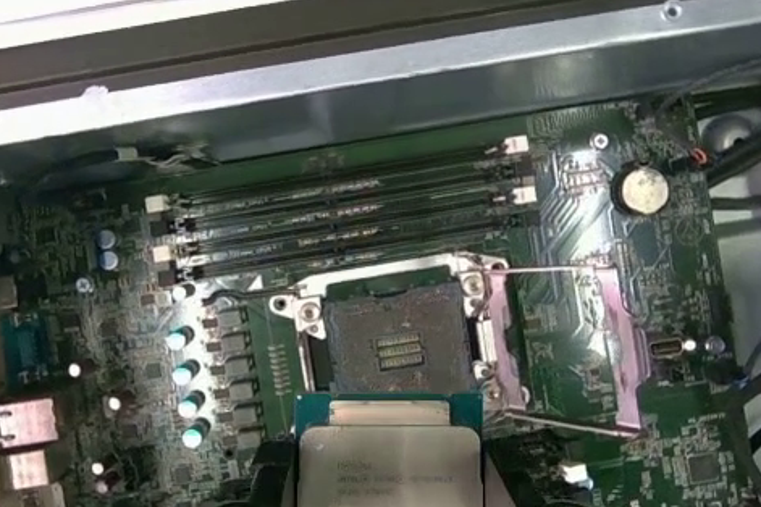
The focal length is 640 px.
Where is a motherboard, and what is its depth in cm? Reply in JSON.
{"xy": [524, 260], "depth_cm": 27.5}
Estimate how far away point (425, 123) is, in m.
0.27
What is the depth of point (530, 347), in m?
0.28
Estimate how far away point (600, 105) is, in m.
0.28
